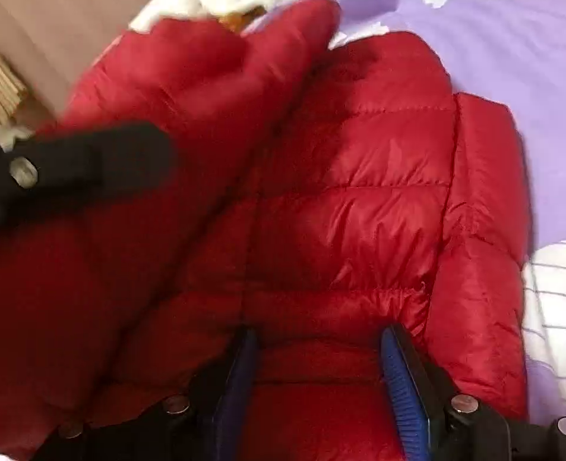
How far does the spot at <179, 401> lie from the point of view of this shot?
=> Roughly 7.5 centimetres from the viewpoint.
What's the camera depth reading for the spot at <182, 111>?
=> Estimated at 11.1 centimetres.
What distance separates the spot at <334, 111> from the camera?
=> 14.0 centimetres from the camera.
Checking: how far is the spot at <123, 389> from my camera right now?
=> It's about 10.3 centimetres away.
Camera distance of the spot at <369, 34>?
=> I'd estimate 38.6 centimetres.
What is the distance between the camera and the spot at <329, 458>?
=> Maybe 8.2 centimetres.
